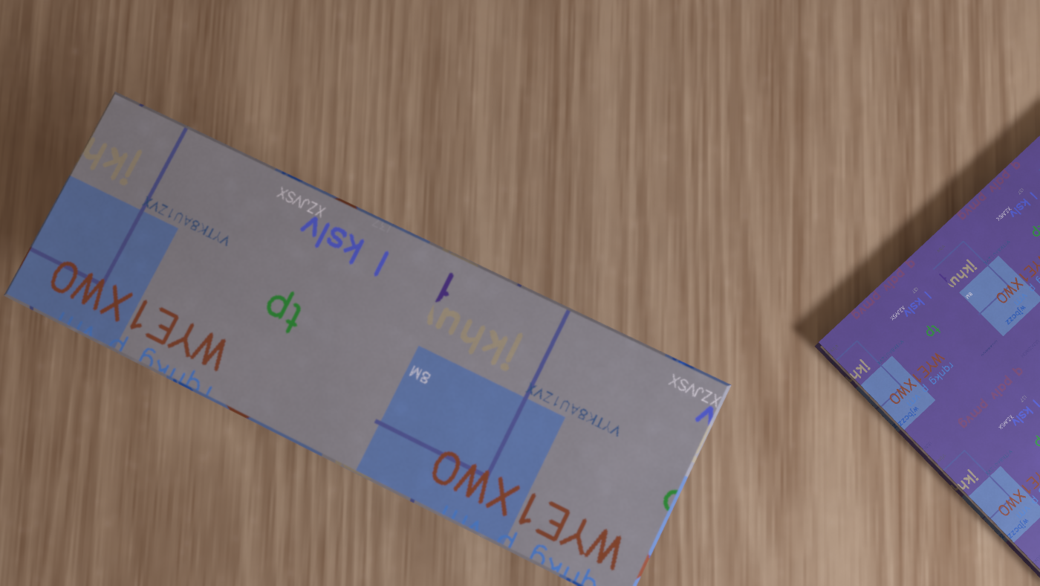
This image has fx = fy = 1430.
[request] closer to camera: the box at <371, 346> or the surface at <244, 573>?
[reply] It's the box at <371, 346>.
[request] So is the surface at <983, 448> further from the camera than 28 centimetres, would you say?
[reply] yep
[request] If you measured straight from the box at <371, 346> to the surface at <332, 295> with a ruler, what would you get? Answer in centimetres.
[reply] The distance is about 1.7 centimetres.
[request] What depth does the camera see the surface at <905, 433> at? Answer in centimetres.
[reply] 64.5 centimetres from the camera.
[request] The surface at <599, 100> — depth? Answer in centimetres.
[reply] 68.4 centimetres, roughly.
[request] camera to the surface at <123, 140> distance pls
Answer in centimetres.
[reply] Roughly 38.0 centimetres from the viewpoint.
